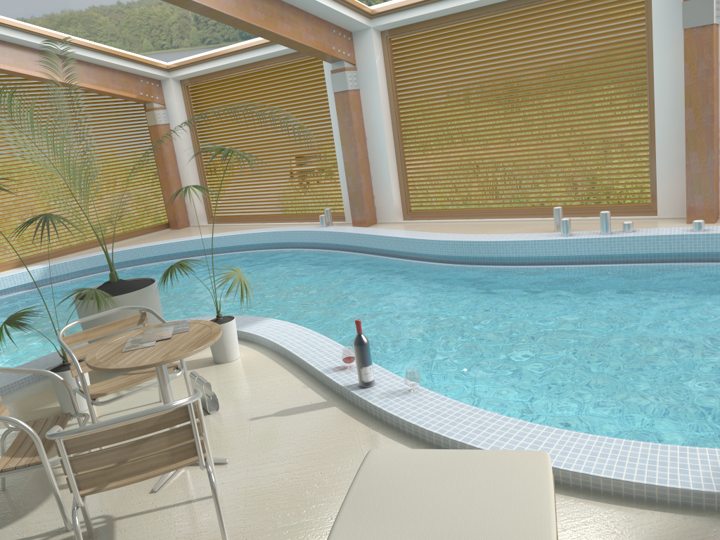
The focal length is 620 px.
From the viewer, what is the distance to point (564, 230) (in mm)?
7257

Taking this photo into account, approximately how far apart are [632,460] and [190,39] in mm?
17366

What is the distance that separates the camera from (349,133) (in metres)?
9.96

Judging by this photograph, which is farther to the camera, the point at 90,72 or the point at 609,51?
the point at 90,72

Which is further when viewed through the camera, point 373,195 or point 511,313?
point 373,195

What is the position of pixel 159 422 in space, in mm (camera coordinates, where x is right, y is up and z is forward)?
(-813, -620, 2526)

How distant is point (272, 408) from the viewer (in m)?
4.01

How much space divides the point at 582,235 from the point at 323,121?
562cm

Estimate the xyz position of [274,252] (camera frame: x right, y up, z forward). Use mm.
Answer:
(-1452, 293, 10600)

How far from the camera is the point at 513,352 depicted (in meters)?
5.01

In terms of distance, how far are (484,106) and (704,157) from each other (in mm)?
3237

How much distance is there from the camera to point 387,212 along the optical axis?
33.8ft

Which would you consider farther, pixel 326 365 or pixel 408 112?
pixel 408 112

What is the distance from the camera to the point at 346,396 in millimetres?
3970

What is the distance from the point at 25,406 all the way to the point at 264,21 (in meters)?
5.78

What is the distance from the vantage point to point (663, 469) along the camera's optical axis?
269cm

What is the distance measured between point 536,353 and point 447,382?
82 centimetres

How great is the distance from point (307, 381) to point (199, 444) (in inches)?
69.6

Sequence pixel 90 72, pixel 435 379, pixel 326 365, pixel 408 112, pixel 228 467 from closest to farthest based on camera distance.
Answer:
pixel 228 467 < pixel 326 365 < pixel 435 379 < pixel 408 112 < pixel 90 72

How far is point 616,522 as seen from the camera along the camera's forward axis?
2.52 metres

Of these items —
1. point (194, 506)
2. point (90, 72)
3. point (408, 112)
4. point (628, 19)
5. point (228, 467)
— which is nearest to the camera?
point (194, 506)

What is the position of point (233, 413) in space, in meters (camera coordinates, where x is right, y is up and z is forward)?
(-0.82, -0.92, 4.01)

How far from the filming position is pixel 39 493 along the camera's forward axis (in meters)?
3.37
